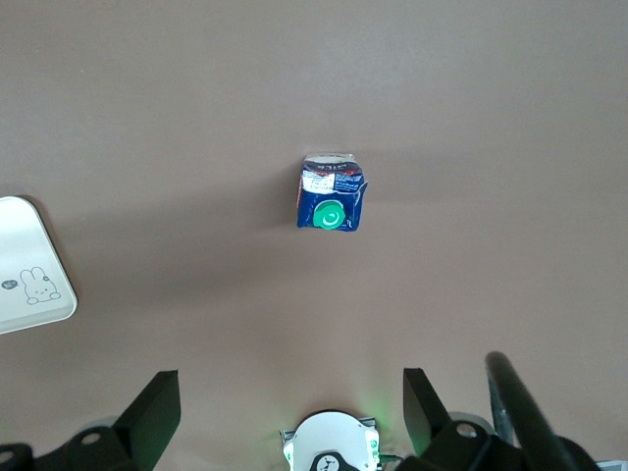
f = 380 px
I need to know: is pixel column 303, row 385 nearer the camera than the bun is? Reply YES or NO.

bun not visible

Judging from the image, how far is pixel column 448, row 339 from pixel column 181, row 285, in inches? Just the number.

19.1

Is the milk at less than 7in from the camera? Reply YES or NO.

NO

